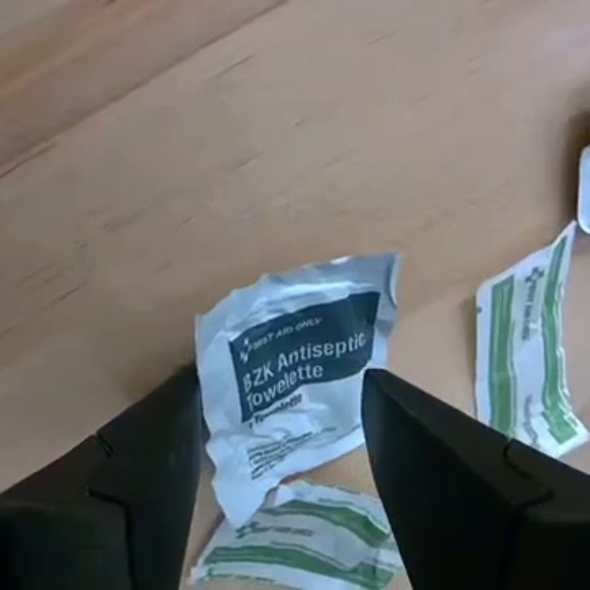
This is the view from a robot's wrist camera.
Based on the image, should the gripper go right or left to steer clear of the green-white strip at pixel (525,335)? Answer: Left
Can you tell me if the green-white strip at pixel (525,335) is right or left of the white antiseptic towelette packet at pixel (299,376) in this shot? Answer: Right
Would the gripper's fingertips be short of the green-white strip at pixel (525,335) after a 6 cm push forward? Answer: No
